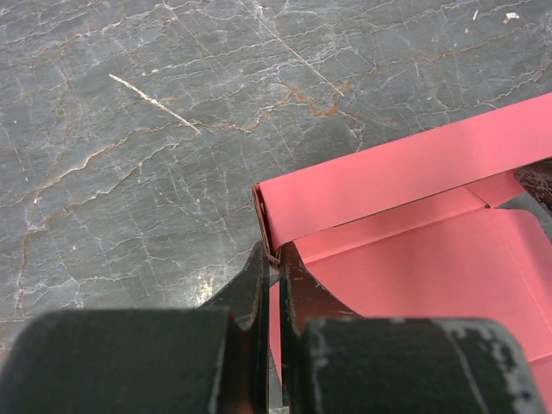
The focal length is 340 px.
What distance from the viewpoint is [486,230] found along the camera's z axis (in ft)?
0.611

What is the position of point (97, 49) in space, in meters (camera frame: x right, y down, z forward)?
(-0.116, -0.099, 0.210)

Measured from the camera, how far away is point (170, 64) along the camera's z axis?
20.8cm

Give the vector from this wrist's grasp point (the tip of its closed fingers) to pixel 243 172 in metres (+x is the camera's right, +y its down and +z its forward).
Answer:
(-0.019, -0.040, 0.047)

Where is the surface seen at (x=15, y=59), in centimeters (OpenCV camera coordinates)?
(-16.6, -9.3, 20.9)

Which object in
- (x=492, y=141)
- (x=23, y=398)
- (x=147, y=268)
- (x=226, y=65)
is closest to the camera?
(x=23, y=398)

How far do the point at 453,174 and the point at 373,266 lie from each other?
3.32 inches

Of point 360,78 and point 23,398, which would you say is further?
point 360,78

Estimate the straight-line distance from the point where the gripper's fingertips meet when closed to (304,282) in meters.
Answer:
0.050

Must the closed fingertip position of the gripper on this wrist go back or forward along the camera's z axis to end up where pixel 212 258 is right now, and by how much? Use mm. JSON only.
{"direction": "forward", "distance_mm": 38}

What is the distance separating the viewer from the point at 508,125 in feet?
0.386

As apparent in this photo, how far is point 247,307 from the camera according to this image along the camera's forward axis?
0.263 feet

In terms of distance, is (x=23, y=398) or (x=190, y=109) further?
(x=190, y=109)

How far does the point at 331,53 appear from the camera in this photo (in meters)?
0.209

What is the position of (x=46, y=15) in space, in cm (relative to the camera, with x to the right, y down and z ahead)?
(-15.0, -12.3, 21.4)

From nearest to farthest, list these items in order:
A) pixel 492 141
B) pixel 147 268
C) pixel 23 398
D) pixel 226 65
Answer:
pixel 23 398
pixel 492 141
pixel 147 268
pixel 226 65

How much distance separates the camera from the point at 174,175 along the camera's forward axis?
0.196 metres

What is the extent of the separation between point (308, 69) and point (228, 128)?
61 mm

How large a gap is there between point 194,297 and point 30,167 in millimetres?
124

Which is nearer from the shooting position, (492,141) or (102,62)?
(492,141)

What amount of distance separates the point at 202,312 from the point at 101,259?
0.592ft

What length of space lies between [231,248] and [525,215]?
16.5 cm

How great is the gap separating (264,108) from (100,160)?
101 millimetres

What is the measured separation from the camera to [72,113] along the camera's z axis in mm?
203

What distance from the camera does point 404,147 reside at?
0.380ft

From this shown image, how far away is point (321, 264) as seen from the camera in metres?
0.185

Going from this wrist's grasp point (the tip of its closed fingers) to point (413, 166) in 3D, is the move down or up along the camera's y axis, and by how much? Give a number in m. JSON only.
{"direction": "up", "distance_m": 0.034}
